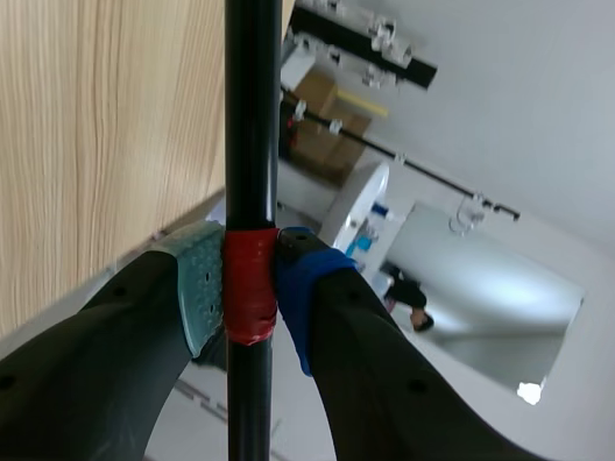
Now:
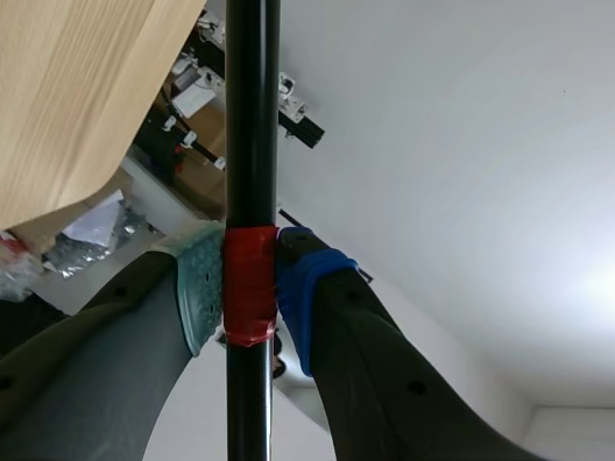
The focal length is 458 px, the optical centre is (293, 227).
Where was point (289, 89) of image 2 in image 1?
[391, 32]
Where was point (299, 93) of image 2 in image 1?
[404, 34]
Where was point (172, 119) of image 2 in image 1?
[281, 94]
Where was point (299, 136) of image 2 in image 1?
[411, 78]
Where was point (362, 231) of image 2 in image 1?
[496, 166]
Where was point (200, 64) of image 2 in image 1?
[295, 30]
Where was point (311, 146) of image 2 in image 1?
[425, 86]
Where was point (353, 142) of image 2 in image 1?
[471, 72]
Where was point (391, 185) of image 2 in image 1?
[523, 110]
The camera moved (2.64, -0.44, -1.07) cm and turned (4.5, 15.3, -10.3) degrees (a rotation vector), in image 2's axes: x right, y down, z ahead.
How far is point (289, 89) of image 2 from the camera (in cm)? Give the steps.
In image 1: (391, 32)
Lens distortion: small
With the camera's turn undone = (391, 32) rotated by (-4.5, -15.3, 10.3) degrees = (295, 87)
Parallax in x = 295 - 289 = 6 px, too small to triangulate
Estimated depth: about 163.7 cm
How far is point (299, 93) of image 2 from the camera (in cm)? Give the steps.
In image 1: (404, 34)
Lens distortion: small
With the camera's turn undone = (404, 34) rotated by (-4.5, -15.3, 10.3) degrees = (306, 92)
Parallax in x = 306 - 299 = 7 px, too small to triangulate
Estimated depth: about 183.7 cm
